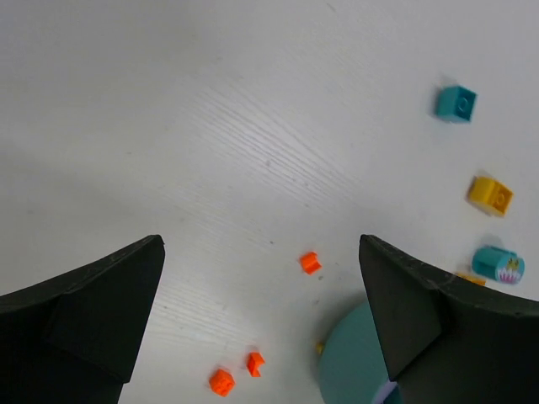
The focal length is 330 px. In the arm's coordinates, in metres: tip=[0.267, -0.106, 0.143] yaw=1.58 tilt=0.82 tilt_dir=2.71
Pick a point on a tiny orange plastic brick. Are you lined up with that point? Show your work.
Tiny orange plastic brick: pixel (221, 382)
Where the gripper would land if lowered straight down: (196, 202)
Error right in the image ≈ 0.013 m
Error up in the image ≈ -0.166 m
Image right, in the arm's axes = (cos(yaw), sin(yaw)) = (cos(1.58), sin(1.58)) = (-0.009, 1.000)
Image up, in the arm's axes = (-sin(yaw), cos(yaw)) = (-1.000, -0.009)
Move = error right × image right + error up × image up = 0.013 × (-0.009, 1.000) + (-0.166) × (-1.000, -0.009) = (0.166, 0.014) m
Goal = tip + move = (0.267, -0.106) + (0.166, 0.014) = (0.433, -0.092) m
Distance to move = √(0.166² + 0.014²) = 0.167 m
Lined up (within 0.02 m)? 0.167 ≥ 0.02, so no
